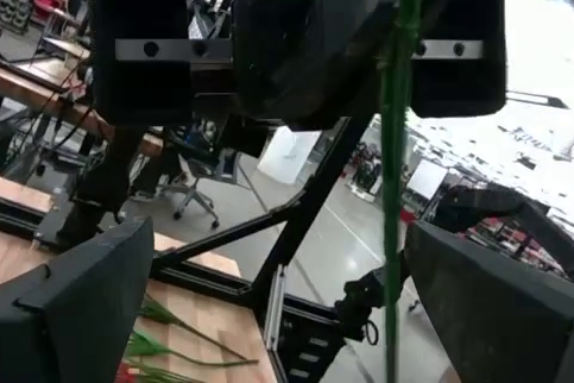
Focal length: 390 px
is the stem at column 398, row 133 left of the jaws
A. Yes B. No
B. No
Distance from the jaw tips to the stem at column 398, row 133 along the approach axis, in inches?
0.4 in
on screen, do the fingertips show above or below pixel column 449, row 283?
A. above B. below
A. above
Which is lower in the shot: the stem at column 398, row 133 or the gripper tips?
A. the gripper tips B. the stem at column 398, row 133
A. the gripper tips
